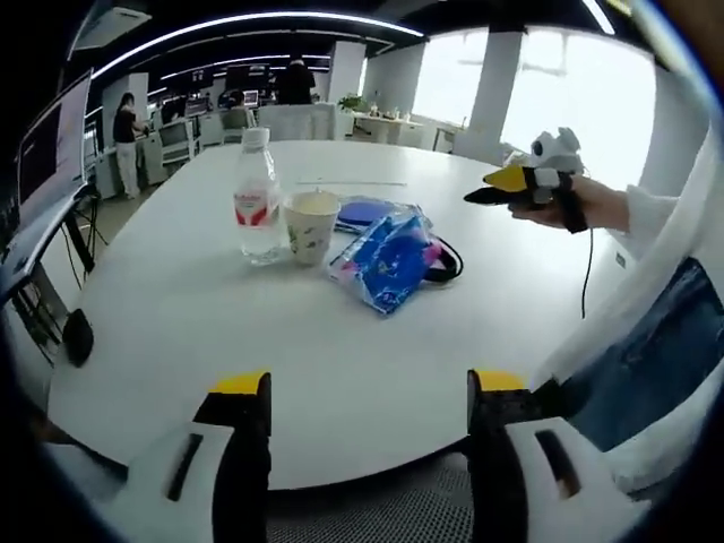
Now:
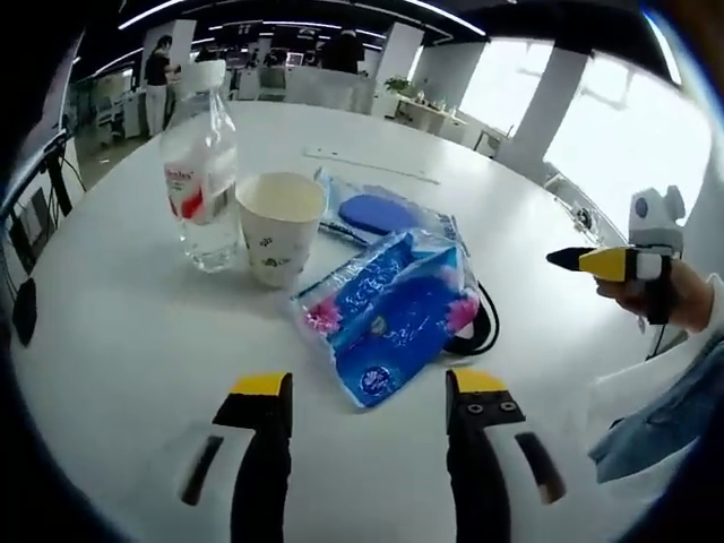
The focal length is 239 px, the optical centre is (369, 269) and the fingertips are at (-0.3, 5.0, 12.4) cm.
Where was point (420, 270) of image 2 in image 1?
[399, 233]
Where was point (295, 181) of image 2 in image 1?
[314, 195]
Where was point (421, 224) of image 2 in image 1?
[395, 211]
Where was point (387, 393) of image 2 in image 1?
[396, 305]
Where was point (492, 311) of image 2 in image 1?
[454, 253]
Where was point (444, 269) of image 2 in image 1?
[413, 230]
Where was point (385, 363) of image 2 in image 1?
[391, 289]
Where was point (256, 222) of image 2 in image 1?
[302, 219]
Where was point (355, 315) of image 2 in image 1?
[368, 264]
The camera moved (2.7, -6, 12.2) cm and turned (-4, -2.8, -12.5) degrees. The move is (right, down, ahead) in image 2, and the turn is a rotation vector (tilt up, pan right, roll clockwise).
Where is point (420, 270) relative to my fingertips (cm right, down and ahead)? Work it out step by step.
In image 1: (399, 233)
Lens distortion: small
With the camera's turn undone = (399, 233) rotated by (4, 2.8, 12.5) degrees = (420, 224)
Shift in y = 224 - 270 = -46 px
Pixels from centre = 224 - 269 = -45 px
Depth = (focal length * move down - pixels from centre * move ahead) / shift = (239 * (-6) - (-45) * 12.2) / (-46) = (-1434 - (-549)) / (-46) = -885 / (-46) = 19.2 cm
Right of the camera = (x - centre x) * depth / focal length = (420 - 369) * 19.2 / 239 = 4.1 cm
Down from the camera = (y - centre y) * depth / focal length = (270 - 269) * 19.2 / 239 = 0.1 cm
From the fingertips = (right, down, depth) - fingertips = (4.1, 0.1, 19.2) - (-0.3, 5.0, 12.4) = (4.4, -4.9, 6.8) cm
Is that point where the fingertips would close? no
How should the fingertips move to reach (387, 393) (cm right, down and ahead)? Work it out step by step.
In image 1: (396, 305)
Lens distortion: too large to triangulate
Depth by eye ~ 15.5 cm
Right of the camera ~ 1.3 cm
Down from the camera ~ 8.9 cm
From the fingertips = (right, down, depth) - fingertips = (1.3, 8.9, 15.5) - (-0.3, 5.0, 12.4) = (1.6, 3.9, 3.1) cm
Is that point where the fingertips would close? no
